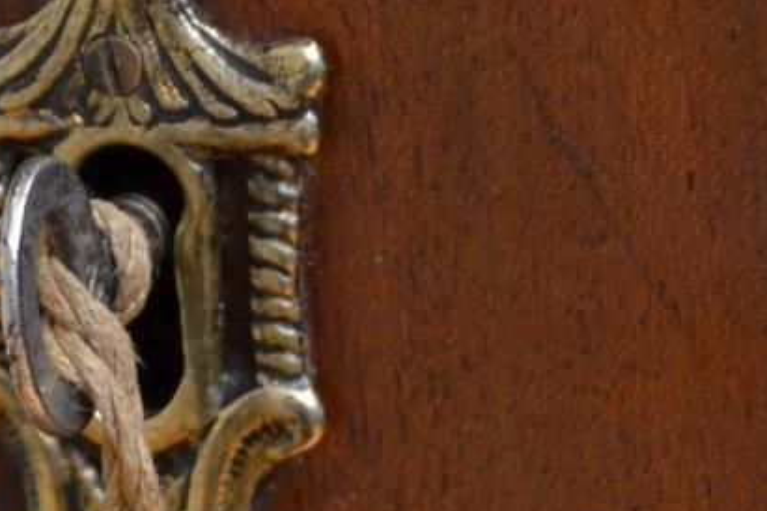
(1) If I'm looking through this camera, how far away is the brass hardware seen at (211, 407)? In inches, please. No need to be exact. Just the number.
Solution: 13
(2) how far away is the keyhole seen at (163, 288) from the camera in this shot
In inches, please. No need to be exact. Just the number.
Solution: 13
